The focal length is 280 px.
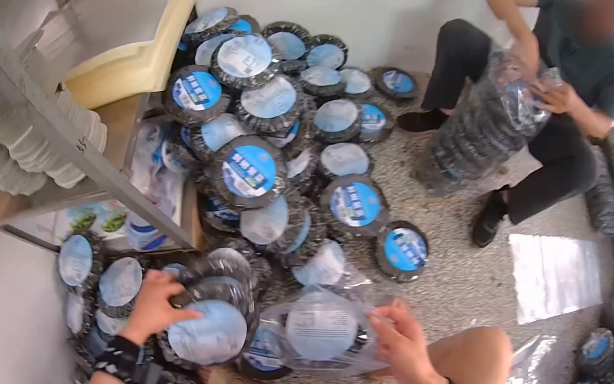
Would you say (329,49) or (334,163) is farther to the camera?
(329,49)

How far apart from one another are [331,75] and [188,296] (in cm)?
94.1

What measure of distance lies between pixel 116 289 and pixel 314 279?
555 mm

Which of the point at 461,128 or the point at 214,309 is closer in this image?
the point at 214,309

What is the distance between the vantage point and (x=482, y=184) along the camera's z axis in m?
1.022

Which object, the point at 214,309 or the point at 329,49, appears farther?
the point at 329,49

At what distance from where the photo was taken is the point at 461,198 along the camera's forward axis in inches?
39.48

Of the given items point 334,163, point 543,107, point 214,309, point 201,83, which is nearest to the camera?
point 214,309

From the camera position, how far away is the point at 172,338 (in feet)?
1.354

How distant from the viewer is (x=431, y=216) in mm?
950

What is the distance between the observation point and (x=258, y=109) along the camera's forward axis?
2.477 feet

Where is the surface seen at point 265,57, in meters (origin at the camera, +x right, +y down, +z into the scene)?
(-0.117, -0.390, 0.738)

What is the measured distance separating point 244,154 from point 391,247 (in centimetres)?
50.4

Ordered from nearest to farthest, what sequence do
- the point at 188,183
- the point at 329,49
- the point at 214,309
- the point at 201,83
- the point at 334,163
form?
1. the point at 214,309
2. the point at 201,83
3. the point at 188,183
4. the point at 334,163
5. the point at 329,49

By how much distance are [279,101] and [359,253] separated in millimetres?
523

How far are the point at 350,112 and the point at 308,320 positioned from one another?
0.706m

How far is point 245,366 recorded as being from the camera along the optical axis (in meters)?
0.673

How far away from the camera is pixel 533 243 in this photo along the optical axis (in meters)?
0.928

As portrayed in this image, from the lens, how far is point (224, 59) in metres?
0.716

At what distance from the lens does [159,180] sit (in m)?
0.739

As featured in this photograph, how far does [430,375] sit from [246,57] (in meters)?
0.830

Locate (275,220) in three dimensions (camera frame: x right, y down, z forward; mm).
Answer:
(-82, 73, 732)

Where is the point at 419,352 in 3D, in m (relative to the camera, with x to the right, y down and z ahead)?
(0.149, 0.205, 0.304)
